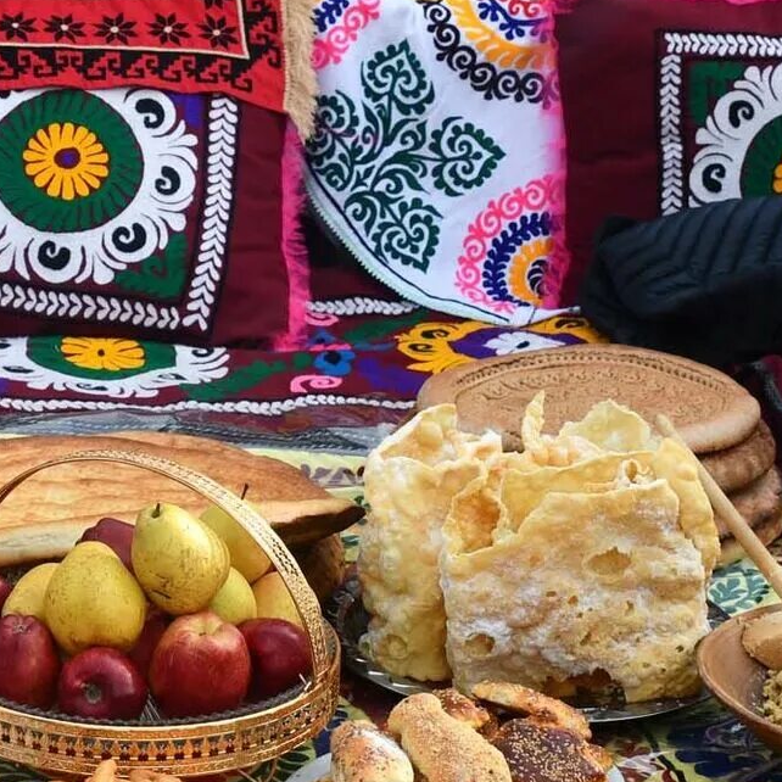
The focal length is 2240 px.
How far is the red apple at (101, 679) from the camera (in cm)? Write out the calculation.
Edges: (57, 684), (146, 683)
Physical size ≈ 8.7 cm
Size in pixels = √((146 − 57)² + (684 − 683)²) = 89 px
Depth = focal length × physical size / size in pixels = 2240 × 8.7 / 89 = 219.0 cm
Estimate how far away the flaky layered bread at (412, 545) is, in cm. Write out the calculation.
Edges: (447, 405), (382, 670)
Physical size ≈ 30.3 cm
Size in pixels = √((447 − 382)² + (670 − 405)²) = 273 px
Depth = focal length × physical size / size in pixels = 2240 × 30.3 / 273 = 248.6 cm
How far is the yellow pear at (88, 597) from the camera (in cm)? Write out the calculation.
Edges: (91, 540), (91, 647)
Physical size ≈ 10.6 cm
Size in pixels = 647 − 540 = 107 px
Depth = focal length × physical size / size in pixels = 2240 × 10.6 / 107 = 221.9 cm
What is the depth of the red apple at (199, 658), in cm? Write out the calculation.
Edges: (200, 611), (199, 717)
Physical size ≈ 10.3 cm
Size in pixels = √((200 − 199)² + (717 − 611)²) = 106 px
Depth = focal length × physical size / size in pixels = 2240 × 10.3 / 106 = 217.7 cm
